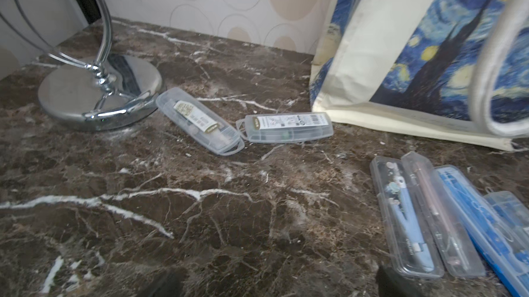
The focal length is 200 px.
Operator here: in the gripper camera, should I jog up or down to aim at the chrome hook stand located at 100,92? Reply in plain English.
Answer: Up.
Operator here: in the gripper camera, should I jog up or down to aim at the white printed label located at 192,113? Reply in plain English.
Answer: Up.
How far to go forward till I'm level with the white printed label located at 192,113 (m)? Reply in plain English.
Answer: About 0.204 metres, forward only.
How far away along the pointing direction is the chrome hook stand located at 100,92 from the gripper fingertips (m)? Reply in plain English.
Answer: That'd be 0.213 metres.
Is the white printed label located at 192,113 to the gripper's left or to its right? Reply in plain English.
Answer: That's left.
